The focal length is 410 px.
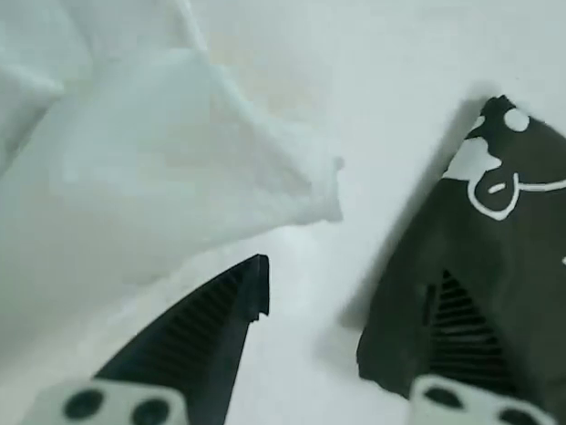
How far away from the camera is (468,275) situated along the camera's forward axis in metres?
0.186

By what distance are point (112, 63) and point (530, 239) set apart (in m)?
0.206

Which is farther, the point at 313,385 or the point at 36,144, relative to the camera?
the point at 313,385

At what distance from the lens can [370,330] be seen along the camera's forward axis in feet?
0.643

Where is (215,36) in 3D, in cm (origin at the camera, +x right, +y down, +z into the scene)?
(-3.0, -7.7, 18.2)

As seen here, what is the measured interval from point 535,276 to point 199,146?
172 mm

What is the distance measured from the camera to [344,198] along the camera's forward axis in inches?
7.87

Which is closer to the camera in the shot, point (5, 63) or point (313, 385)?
point (5, 63)

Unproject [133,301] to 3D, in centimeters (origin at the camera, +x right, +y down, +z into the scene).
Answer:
(-7.1, 4.2, 19.8)

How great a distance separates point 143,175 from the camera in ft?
0.613

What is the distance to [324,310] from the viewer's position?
209 millimetres

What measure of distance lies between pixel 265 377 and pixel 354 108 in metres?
0.141

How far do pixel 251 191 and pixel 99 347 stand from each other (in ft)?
0.343

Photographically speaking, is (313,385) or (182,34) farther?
(313,385)

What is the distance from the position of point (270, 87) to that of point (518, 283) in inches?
5.79

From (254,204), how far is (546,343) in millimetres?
159

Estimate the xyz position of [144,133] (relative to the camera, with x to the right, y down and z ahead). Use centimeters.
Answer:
(-6.2, -3.5, 18.5)

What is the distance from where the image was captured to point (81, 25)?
17.6 centimetres

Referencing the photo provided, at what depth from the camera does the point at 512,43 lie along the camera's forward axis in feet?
0.643

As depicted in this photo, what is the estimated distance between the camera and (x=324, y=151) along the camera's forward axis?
195 millimetres

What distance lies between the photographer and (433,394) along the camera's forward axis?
0.243 ft
